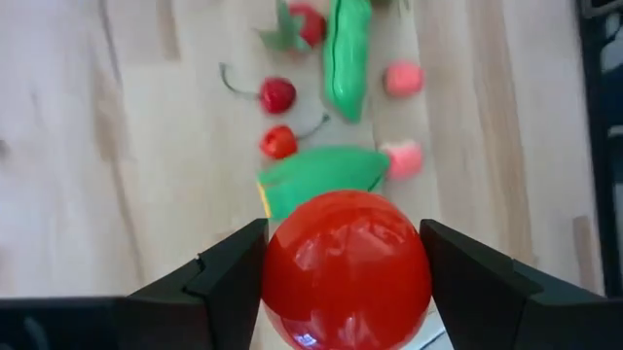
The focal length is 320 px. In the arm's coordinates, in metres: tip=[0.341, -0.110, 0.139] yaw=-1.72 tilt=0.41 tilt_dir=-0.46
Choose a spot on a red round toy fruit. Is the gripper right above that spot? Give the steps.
Red round toy fruit: at (346, 267)
Where the gripper would land: (343, 234)
Error right in the picture ~ -0.005 m
Error up in the picture ~ -0.005 m
Picture right, in the arm's axes = (cos(yaw), sin(yaw)) = (cos(-1.72), sin(-1.72)) = (-0.149, -0.989)
Picture up, in the arm's axes = (-sin(yaw), cos(yaw)) = (0.989, -0.149)
Move = error right * picture right + error up * picture up = -0.005 * (-0.149, -0.989) + (-0.005) * (0.989, -0.149) = (-0.004, 0.006) m
Target = tip + move = (0.341, -0.110) + (-0.004, 0.006) = (0.337, -0.104) m
Distance to move = sqrt((-0.004)**2 + 0.006**2) = 0.007 m
Lined up (within 0.02 m)? 0.007 < 0.02, so yes
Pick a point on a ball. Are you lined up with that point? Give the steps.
Ball: at (282, 272)
Where the gripper would land: (343, 234)
Error right in the picture ~ -0.022 m
Error up in the picture ~ -0.007 m
Picture right, in the arm's axes = (cos(yaw), sin(yaw)) = (cos(-1.72), sin(-1.72)) = (-0.149, -0.989)
Picture up, in the arm's axes = (-sin(yaw), cos(yaw)) = (0.989, -0.149)
Move = error right * picture right + error up * picture up = -0.022 * (-0.149, -0.989) + (-0.007) * (0.989, -0.149) = (-0.004, 0.023) m
Target = tip + move = (0.341, -0.110) + (-0.004, 0.023) = (0.337, -0.087) m
Distance to move = sqrt((-0.004)**2 + 0.023**2) = 0.023 m
Lined up (within 0.02 m)? 0.023 >= 0.02, so no
